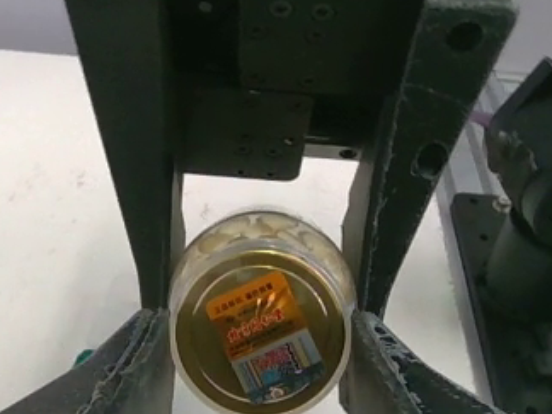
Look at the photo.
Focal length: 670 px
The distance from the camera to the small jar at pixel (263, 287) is 144 mm.
